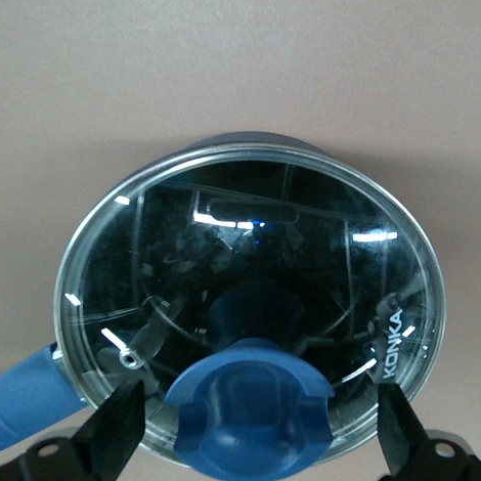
Prompt: In the direction the gripper is pointing, how far off is the blue handle (centimeters)? Number only.
Response: 2.2

Prompt: Give the lateral move that would center the gripper on the blue knob. Answer in centimeters.
Response: left by 0.3

Prompt: What left-right shift would put the TCP in line with the blue handle (centimeters)?
Response: left by 12.3

